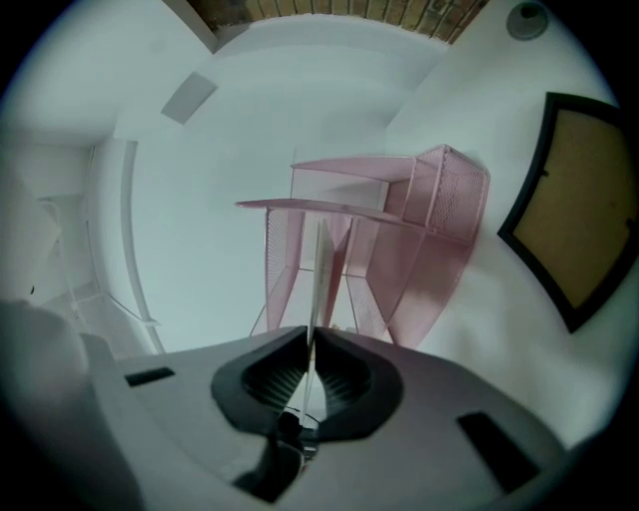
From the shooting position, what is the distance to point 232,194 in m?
0.475

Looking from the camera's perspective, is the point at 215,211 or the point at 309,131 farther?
the point at 215,211

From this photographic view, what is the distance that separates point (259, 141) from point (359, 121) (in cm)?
34.0

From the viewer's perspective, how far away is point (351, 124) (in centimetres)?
38.7

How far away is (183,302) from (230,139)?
0.804m

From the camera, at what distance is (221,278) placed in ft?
1.836

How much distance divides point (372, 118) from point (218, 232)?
0.677 m

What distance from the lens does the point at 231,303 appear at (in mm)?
585

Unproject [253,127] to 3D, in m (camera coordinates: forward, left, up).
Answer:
(0.412, 0.219, 0.444)

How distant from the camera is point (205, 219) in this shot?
0.505 m

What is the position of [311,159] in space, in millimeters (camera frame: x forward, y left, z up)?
(430, 15, 300)

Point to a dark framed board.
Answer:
(584, 199)

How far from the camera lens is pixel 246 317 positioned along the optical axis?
0.595 meters

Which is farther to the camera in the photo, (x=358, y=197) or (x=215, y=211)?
(x=215, y=211)

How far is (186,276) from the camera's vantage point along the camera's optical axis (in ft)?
1.899

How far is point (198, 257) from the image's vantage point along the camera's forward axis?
1.798 ft

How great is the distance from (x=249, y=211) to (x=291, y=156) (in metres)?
0.230

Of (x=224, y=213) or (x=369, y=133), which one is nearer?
(x=369, y=133)
